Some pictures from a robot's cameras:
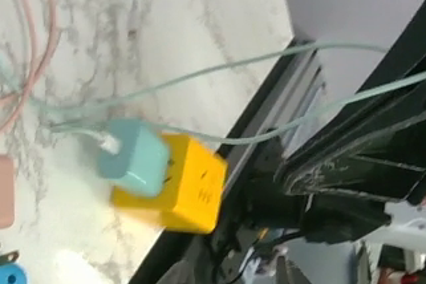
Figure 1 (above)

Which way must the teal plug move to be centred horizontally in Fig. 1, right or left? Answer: right
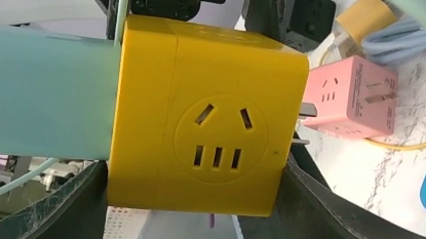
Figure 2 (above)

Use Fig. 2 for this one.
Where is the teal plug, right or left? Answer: left
